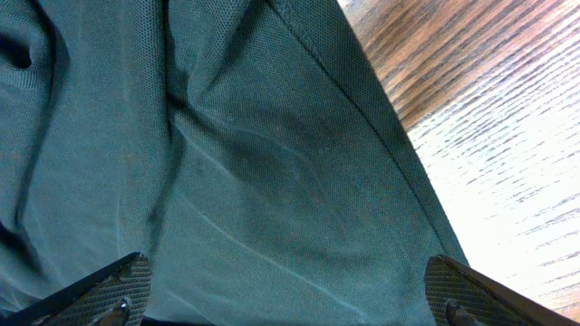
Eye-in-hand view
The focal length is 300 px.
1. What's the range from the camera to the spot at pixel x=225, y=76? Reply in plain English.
In this image, the depth of the spot at pixel x=225, y=76 is roughly 12.9 centimeters.
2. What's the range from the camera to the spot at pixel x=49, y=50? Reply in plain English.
In this image, the depth of the spot at pixel x=49, y=50 is roughly 14.5 centimeters.
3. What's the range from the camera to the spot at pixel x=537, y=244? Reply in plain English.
In this image, the depth of the spot at pixel x=537, y=244 is roughly 13.3 centimeters.
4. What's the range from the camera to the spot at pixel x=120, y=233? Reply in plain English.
In this image, the depth of the spot at pixel x=120, y=233 is roughly 20.4 centimeters.
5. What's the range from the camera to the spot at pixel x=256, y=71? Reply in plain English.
In this image, the depth of the spot at pixel x=256, y=71 is roughly 12.5 centimeters.
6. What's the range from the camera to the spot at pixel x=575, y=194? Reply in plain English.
In this image, the depth of the spot at pixel x=575, y=194 is roughly 11.8 centimeters.
